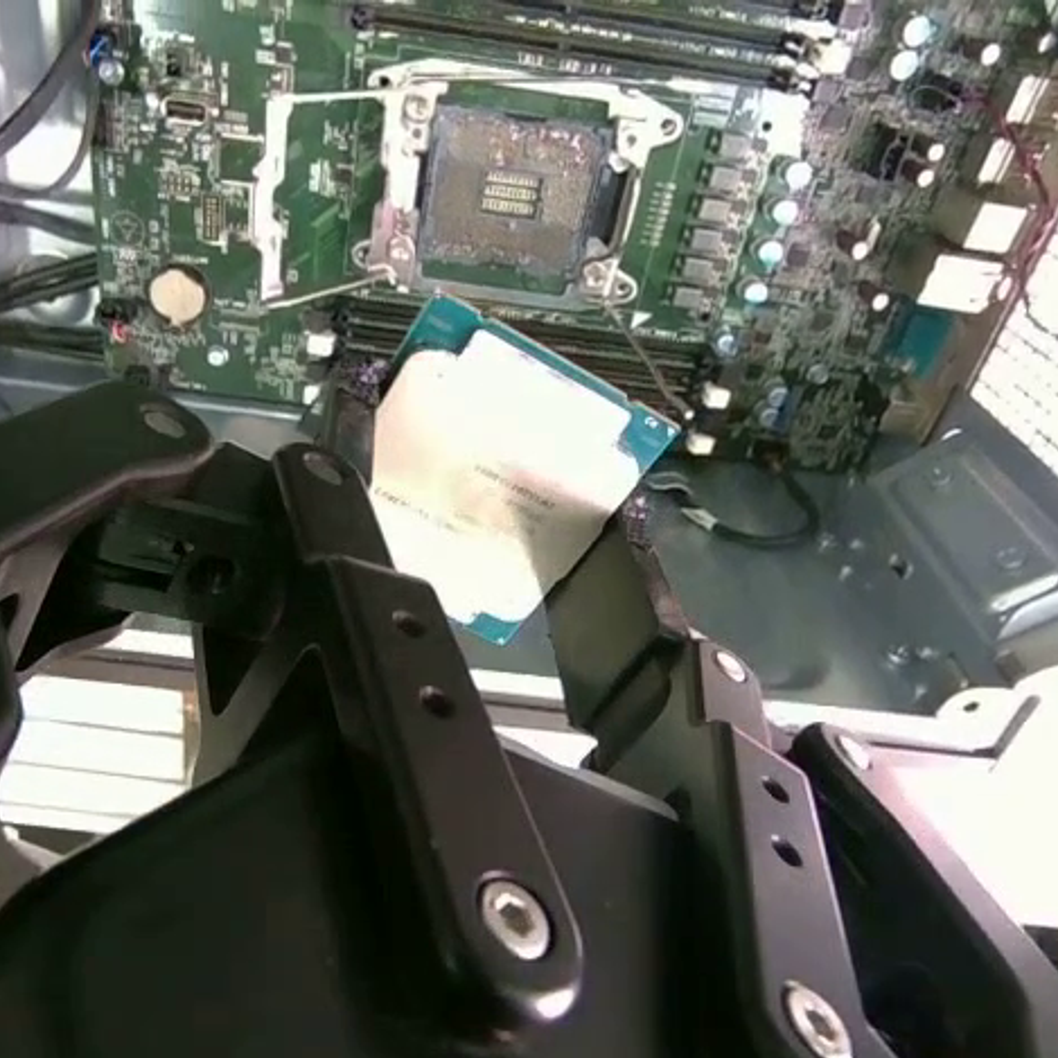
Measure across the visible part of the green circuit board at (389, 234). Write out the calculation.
Real size ≈ 28.5 cm
Edge pixels: (102, 234), (921, 234)
Size in the image = 921 − 102 = 819 px
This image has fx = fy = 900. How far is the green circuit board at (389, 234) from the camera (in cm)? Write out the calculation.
Depth = focal length × real size / size in the image = 900 × 28.5 / 819 = 31.3 cm
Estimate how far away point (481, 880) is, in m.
0.064
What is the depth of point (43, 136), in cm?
31.1
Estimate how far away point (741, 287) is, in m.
0.318
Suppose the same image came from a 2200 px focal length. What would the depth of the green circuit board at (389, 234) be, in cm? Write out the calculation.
Depth = focal length × real size / size in the image = 2200 × 28.5 / 819 = 76.6 cm
